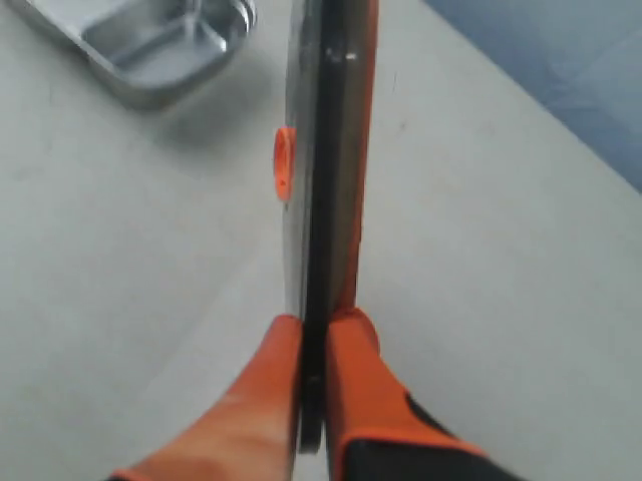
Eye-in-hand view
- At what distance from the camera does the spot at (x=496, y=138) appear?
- Around 0.568 m
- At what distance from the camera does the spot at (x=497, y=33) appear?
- Around 0.641 m
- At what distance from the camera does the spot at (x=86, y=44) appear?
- Around 0.374 m
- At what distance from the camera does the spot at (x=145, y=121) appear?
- Around 0.433 m
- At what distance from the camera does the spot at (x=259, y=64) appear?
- Around 0.498 m
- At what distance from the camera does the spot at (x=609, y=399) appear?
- Around 0.490 m
